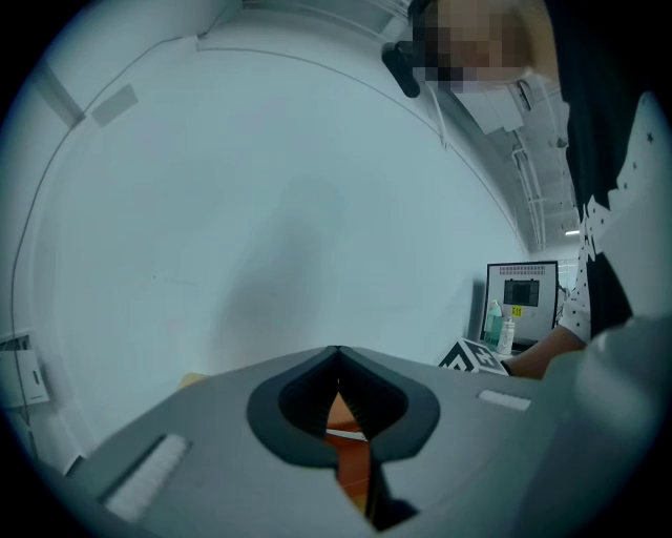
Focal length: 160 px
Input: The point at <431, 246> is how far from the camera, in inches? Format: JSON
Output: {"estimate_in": 25.7}
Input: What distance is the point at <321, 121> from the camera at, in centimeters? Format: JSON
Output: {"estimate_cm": 47.1}
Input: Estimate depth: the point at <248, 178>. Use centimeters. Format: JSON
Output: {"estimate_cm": 37.9}
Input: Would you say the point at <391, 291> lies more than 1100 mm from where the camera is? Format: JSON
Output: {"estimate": false}
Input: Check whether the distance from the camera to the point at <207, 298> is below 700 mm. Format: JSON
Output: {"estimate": true}
